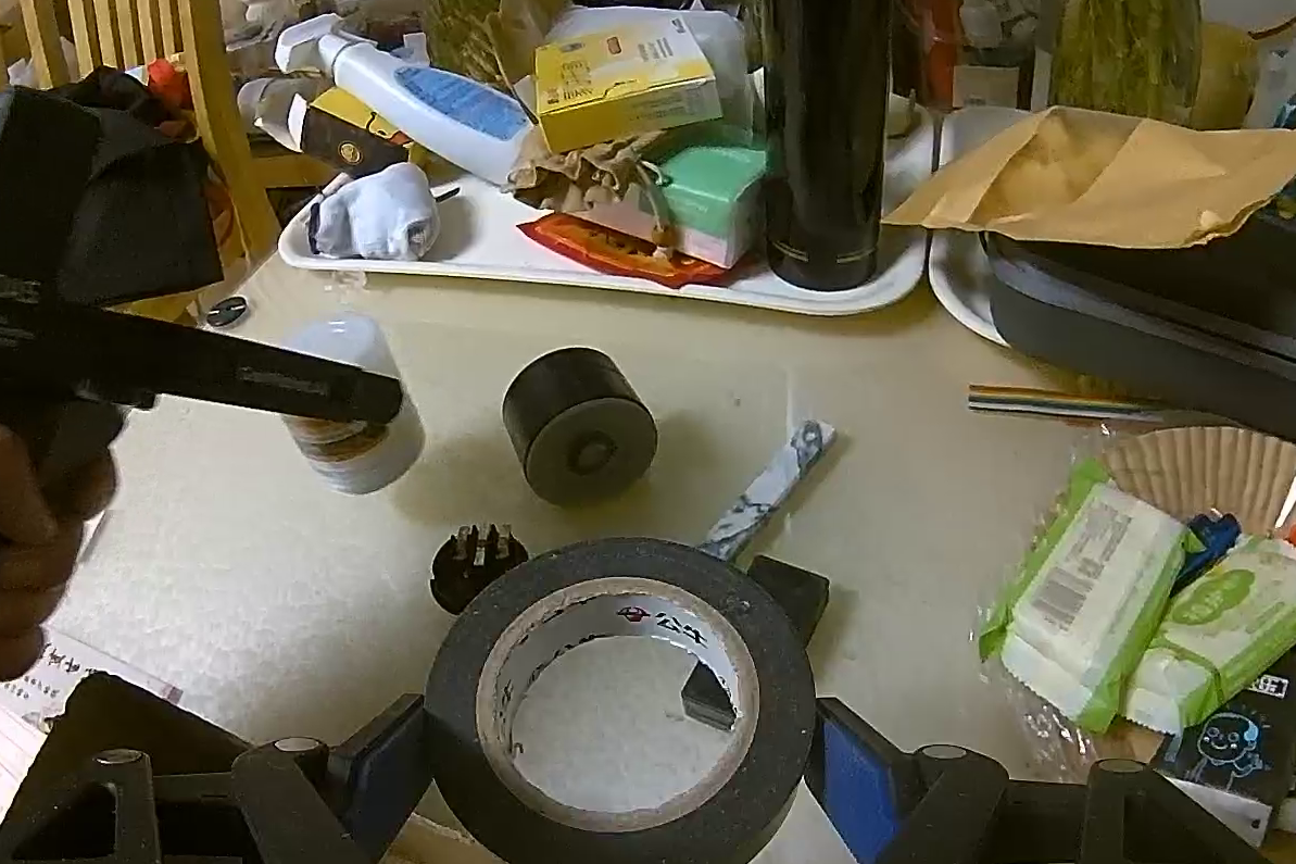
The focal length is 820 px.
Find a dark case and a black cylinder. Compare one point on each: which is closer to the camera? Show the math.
Dark case: at (1175, 328), depth: about 28.1 cm
Black cylinder: at (580, 426), depth: about 31.9 cm
Compare the depths: 28.1 < 31.9
Closer: dark case
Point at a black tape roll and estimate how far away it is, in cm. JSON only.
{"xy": [621, 567], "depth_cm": 15.0}
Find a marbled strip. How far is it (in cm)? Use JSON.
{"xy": [774, 491], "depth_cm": 33.5}
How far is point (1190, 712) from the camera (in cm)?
21.1
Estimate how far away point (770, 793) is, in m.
0.118
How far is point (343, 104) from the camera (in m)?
0.509
